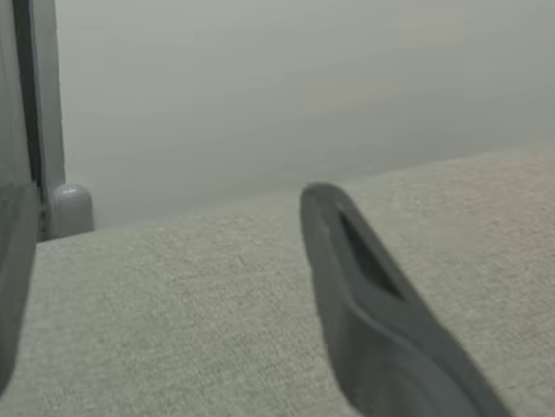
What's the range from the camera to the surface at column 526, row 403? approx. 0.268 meters
Compute the depth of the surface at column 409, row 132 in camera coordinates. approx. 0.788 meters
Looking at this photo, what's the depth of the surface at column 401, row 302? approx. 0.085 meters
How far does the camera sit from the surface at column 13, row 28? approx. 0.538 meters
Checking: how far is the surface at column 79, row 400 from my camera right now? approx. 0.254 meters
What's the length of the vector from the surface at column 168, row 340 to the surface at column 79, row 400? approx. 0.046 meters
Depth of the surface at column 168, row 340 from the viewer? approx. 0.286 meters
Please estimate how far the surface at column 13, row 28 lies from the surface at column 516, row 332. approx. 0.444 meters
